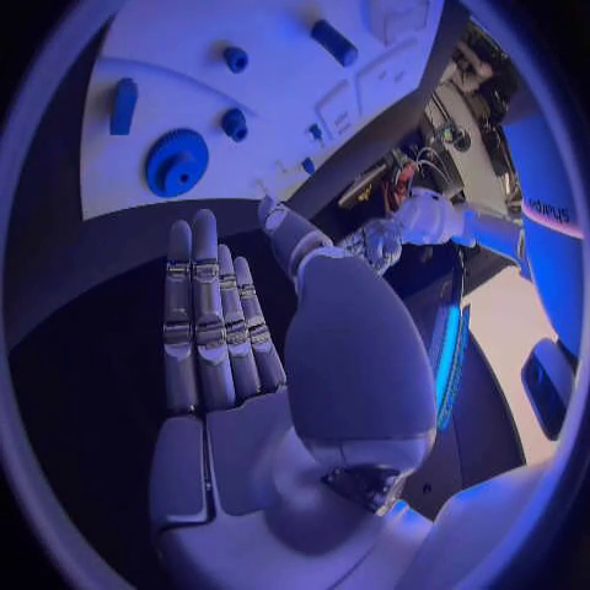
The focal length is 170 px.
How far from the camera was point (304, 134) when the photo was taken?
0.201m

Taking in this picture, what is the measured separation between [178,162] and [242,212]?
0.680 ft

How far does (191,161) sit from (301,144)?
18.1 centimetres

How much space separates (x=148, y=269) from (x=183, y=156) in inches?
7.44

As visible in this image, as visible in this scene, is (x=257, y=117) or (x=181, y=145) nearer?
(x=181, y=145)

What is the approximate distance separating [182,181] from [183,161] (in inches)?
0.73

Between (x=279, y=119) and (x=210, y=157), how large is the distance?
0.283 feet

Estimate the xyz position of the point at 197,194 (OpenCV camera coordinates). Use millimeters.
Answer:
(-117, -100, 174)

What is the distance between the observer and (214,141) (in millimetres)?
127

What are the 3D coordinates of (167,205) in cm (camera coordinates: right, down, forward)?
(-14.3, -8.3, 15.1)

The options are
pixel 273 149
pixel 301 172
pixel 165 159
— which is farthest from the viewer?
pixel 301 172

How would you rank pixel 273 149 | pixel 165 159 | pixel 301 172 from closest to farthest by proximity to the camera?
pixel 165 159
pixel 273 149
pixel 301 172

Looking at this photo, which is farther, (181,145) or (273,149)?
(273,149)

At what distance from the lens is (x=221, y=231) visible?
0.316 m

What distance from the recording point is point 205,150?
118 millimetres

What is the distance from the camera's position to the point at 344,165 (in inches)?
15.91

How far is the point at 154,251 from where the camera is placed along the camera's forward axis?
0.642ft

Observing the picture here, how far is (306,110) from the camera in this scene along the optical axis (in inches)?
6.15

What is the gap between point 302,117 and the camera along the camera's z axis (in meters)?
0.166

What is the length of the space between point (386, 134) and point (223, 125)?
46.9cm

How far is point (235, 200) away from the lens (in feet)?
0.822

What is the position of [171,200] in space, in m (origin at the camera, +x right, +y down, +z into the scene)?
(-0.136, -0.086, 0.149)
